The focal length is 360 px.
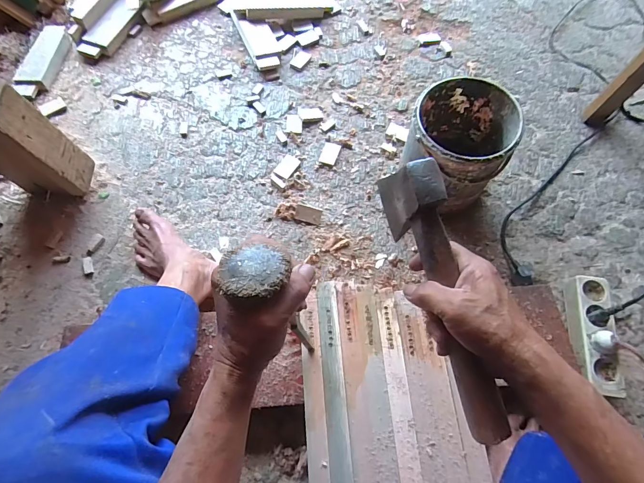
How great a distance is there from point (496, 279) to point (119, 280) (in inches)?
25.87

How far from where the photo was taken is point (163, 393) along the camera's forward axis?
1.307 feet

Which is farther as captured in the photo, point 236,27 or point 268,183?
point 236,27

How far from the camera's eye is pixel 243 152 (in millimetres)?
823

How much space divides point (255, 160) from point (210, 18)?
495 mm

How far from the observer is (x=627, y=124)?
0.844 meters

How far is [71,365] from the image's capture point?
14.10 inches

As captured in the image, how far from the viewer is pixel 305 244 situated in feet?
2.411

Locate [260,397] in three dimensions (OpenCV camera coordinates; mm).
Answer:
(-97, 242, 560)

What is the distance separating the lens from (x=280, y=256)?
29.0cm

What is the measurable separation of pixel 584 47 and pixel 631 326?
2.265 feet

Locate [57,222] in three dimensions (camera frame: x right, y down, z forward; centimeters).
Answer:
(-54.3, -3.9, 71.9)

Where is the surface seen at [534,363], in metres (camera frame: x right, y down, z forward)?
(0.166, 0.096, 0.295)

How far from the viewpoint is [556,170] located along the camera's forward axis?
2.628 feet

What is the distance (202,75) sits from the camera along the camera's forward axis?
2.976 ft

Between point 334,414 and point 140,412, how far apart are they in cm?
24.3

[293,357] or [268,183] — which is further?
[268,183]

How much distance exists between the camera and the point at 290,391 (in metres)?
0.564

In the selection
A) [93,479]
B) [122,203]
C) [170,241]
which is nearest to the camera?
[93,479]

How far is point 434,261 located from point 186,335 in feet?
1.125

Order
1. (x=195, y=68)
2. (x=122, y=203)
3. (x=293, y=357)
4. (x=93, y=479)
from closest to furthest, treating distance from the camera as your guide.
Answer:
(x=93, y=479) → (x=293, y=357) → (x=122, y=203) → (x=195, y=68)

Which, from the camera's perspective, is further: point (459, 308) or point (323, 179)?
point (323, 179)

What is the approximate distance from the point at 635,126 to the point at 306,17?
2.711 ft
